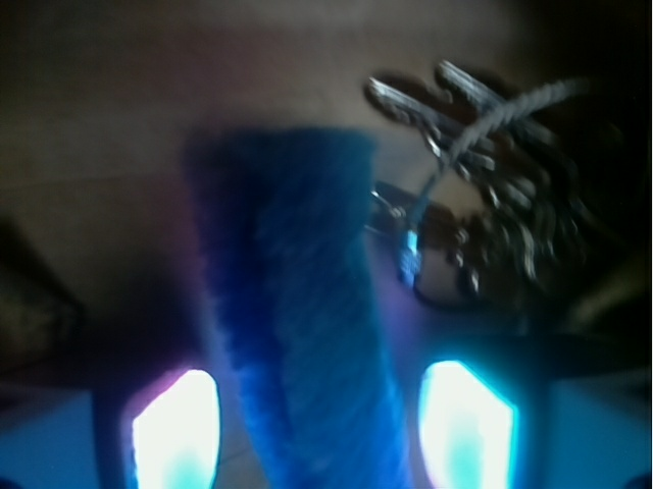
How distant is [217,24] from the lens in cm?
5.1

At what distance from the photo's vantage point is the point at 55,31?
45 millimetres

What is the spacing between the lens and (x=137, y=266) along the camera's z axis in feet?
0.211

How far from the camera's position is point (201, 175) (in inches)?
2.47

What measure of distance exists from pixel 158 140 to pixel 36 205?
0.078 feet

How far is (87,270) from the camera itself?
2.37 inches

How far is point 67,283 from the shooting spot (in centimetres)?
5.9

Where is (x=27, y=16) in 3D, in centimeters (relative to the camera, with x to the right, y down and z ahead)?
(-4.2, -3.5, 4.3)

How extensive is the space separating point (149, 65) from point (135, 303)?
43 mm

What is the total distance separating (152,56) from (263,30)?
1.8cm

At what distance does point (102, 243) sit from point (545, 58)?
0.093 meters

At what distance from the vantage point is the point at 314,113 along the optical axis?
2.40 inches

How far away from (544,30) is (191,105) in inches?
2.67

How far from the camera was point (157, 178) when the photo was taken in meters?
0.061

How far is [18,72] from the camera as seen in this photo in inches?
1.82

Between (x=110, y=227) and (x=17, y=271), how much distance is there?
1.8 centimetres

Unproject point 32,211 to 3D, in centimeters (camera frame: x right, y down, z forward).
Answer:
(-4.8, -0.7, 5.5)

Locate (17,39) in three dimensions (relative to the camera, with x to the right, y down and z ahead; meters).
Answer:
(-0.044, -0.032, 0.044)
